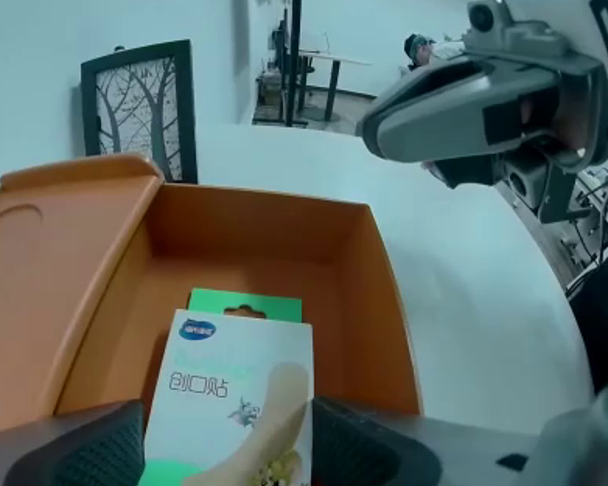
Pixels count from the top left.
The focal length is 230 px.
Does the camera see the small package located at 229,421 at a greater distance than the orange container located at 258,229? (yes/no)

no

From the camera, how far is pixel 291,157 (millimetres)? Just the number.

342

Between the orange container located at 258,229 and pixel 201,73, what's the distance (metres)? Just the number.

0.791

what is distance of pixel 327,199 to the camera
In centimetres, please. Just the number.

15.4

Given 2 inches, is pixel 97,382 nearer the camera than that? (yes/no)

no

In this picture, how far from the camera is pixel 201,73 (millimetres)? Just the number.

655

